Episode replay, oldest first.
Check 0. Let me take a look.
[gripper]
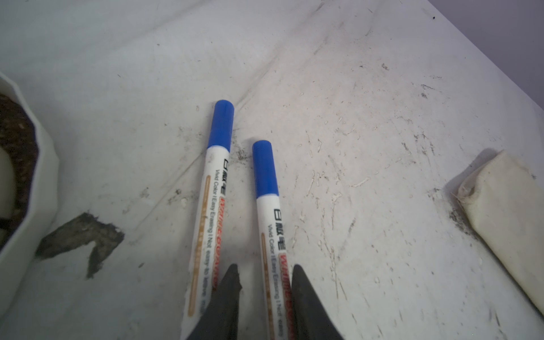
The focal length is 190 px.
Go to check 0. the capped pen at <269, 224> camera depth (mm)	102
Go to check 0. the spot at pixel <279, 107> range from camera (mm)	156
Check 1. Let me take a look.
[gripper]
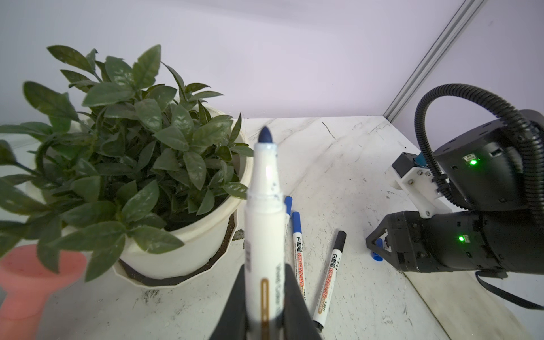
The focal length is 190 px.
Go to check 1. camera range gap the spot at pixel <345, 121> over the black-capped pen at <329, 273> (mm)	310
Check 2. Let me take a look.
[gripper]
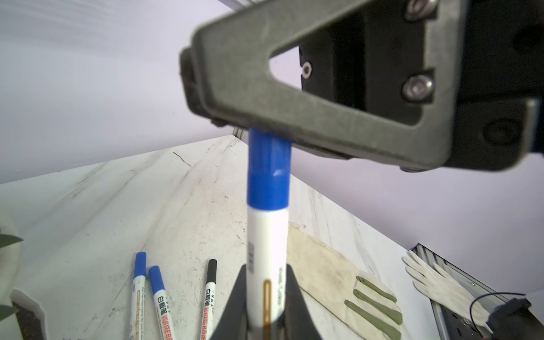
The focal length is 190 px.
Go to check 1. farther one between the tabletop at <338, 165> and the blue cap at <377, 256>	tabletop
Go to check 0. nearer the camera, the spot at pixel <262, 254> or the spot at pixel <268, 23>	spot at pixel <262, 254>
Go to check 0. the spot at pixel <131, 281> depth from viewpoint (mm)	88
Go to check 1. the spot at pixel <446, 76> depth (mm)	537
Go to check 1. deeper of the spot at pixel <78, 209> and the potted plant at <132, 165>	potted plant at <132, 165>
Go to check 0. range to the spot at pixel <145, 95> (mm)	129
